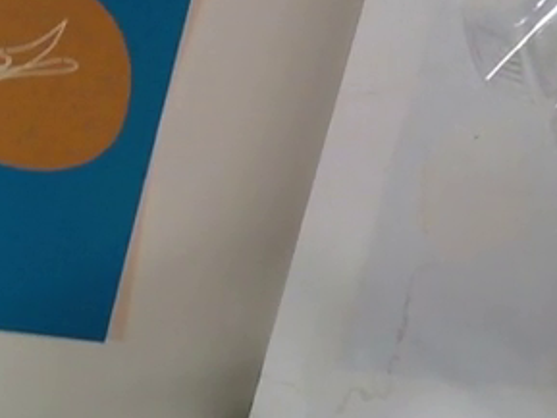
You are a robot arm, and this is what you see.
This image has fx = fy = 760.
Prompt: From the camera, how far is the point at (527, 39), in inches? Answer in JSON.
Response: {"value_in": 14.8}

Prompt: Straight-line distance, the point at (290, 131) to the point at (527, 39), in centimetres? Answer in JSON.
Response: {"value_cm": 38.4}

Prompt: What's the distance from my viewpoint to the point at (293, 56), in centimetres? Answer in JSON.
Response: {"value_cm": 72.9}

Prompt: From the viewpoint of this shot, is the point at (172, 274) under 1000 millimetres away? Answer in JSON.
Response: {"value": true}

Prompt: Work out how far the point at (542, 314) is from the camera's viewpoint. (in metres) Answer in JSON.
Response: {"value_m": 0.385}

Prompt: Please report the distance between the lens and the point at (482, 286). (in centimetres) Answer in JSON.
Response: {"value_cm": 43.5}

